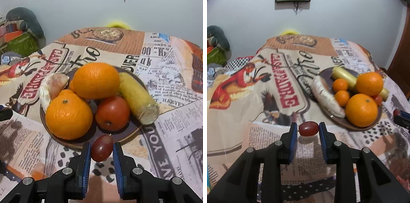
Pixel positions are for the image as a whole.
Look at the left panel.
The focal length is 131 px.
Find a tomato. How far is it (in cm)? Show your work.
Pixel: (112, 113)
Edges: (95, 117), (130, 111)
Apparent size = √((130 − 95)² + (117 − 111)²) = 36 px
Actual size ≈ 4.9 cm
Depth = focal length × actual size ÷ apparent size = 131 × 4.9 ÷ 36 = 17.8 cm
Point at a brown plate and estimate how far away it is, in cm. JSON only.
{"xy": [132, 132], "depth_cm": 17.7}
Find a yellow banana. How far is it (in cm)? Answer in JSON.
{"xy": [139, 103], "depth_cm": 16.5}
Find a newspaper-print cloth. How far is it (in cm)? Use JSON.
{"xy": [198, 110], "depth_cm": 20.5}
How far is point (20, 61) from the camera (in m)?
0.335
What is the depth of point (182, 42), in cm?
37.3
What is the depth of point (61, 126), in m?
0.156
